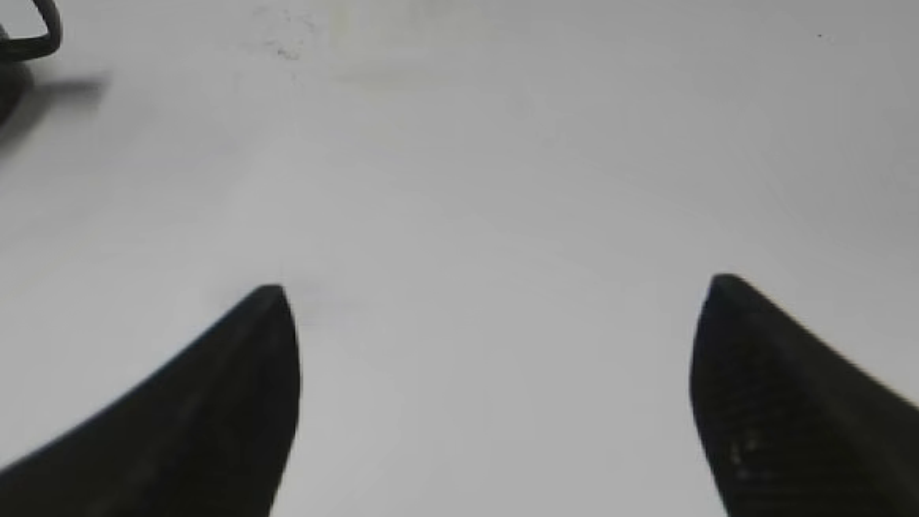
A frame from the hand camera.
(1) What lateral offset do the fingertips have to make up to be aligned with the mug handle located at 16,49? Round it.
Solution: left: 23 cm
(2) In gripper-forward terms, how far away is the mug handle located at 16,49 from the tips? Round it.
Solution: 28 cm
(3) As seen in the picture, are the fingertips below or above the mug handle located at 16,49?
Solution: below
